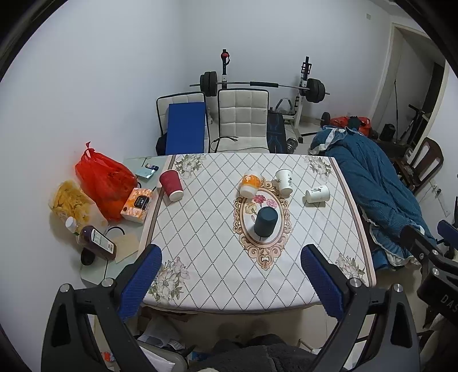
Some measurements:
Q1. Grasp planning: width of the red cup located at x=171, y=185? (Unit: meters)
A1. Around 0.074 m

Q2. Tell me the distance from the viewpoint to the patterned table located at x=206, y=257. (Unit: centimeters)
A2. Around 53.9 cm

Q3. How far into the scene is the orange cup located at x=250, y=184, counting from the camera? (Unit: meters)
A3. Around 0.637 m

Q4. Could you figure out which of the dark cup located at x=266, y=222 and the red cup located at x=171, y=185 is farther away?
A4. The red cup

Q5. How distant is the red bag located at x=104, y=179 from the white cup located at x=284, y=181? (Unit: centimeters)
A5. Around 70.4 cm

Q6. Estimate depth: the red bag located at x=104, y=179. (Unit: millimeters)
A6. Around 555 mm

